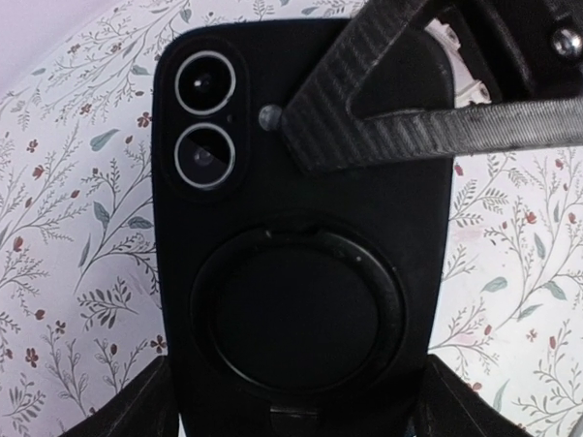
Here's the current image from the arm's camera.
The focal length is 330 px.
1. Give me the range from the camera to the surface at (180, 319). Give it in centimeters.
8.5 cm
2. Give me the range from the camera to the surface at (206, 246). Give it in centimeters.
8.0 cm
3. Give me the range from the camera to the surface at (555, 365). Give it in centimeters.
19.3 cm
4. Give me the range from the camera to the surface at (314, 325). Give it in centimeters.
8.1 cm
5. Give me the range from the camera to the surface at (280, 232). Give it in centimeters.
7.7 cm
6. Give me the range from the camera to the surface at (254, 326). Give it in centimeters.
8.3 cm
